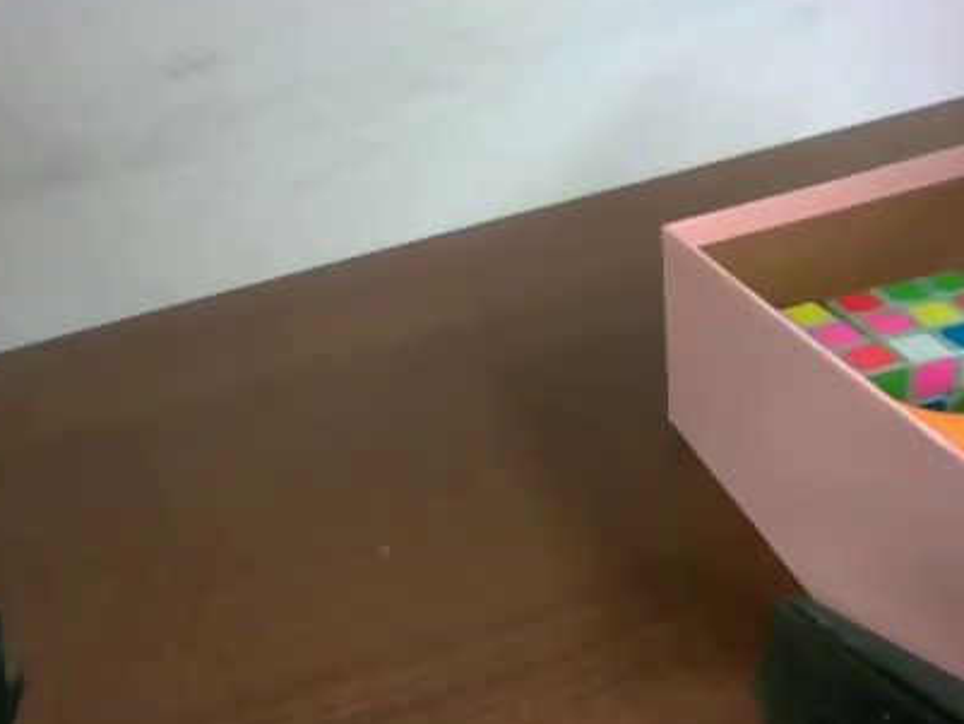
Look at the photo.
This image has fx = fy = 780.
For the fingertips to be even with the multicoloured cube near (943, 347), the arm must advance 19.3 cm.
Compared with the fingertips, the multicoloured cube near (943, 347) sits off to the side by 20.7 cm to the right.
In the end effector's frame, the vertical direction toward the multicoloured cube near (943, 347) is down.
